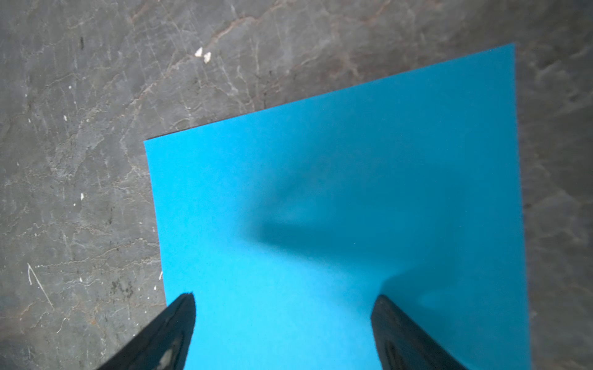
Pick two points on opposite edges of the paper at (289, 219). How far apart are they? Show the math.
True size ~ 19.4 cm
Edge pixels: (157, 226), (521, 207)
Size in the image = sqrt((521 - 157)**2 + (226 - 207)**2) = 364 px
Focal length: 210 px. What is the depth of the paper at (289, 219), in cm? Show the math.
Depth = focal length * true size / size in the image = 210 * 19.4 / 364 = 11.2 cm
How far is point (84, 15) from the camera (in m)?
0.167
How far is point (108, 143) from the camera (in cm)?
16.8
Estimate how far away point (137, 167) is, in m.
0.155
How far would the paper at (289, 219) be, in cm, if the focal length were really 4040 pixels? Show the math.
Depth = focal length * true size / size in the image = 4040 * 19.4 / 364 = 215.3 cm
